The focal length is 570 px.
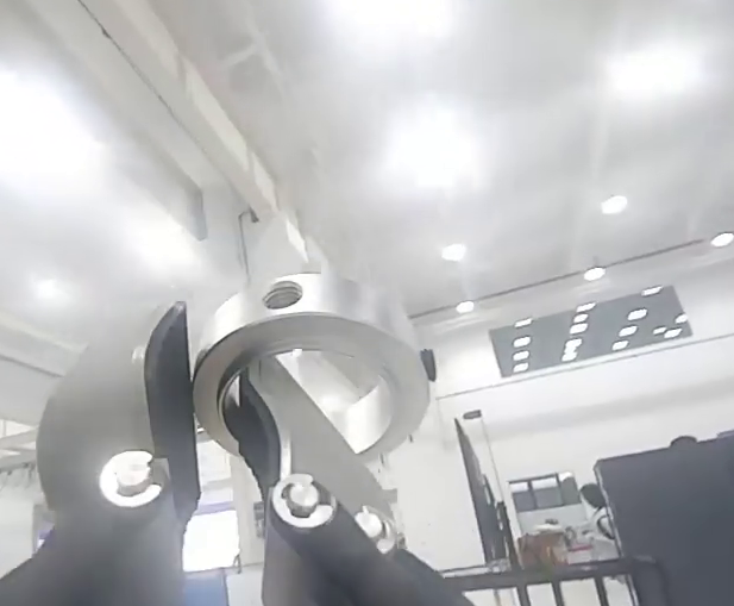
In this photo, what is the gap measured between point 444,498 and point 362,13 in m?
5.466

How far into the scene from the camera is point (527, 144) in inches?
256.53

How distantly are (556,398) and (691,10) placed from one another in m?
4.301

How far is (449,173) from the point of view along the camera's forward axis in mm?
6706

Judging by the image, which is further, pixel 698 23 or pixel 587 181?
pixel 587 181

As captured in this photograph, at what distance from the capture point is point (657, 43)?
574.6cm

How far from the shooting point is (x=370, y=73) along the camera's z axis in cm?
545.8

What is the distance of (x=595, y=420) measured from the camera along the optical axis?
7567 mm

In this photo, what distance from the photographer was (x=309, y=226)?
23.828ft

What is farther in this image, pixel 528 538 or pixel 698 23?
pixel 698 23

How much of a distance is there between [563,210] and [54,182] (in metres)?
5.685

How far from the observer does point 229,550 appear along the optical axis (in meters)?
6.203

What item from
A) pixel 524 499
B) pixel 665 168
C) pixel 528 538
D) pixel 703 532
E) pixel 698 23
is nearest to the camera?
pixel 703 532

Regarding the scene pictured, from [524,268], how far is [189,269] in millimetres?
4488

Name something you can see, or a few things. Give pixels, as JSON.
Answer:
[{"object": "silver metal ring", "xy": [314, 360]}]

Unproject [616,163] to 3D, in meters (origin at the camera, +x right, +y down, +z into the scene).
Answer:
(2.607, -1.463, 6.971)

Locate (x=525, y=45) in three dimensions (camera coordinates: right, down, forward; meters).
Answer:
(1.325, -2.205, 5.537)

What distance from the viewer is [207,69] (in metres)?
5.042
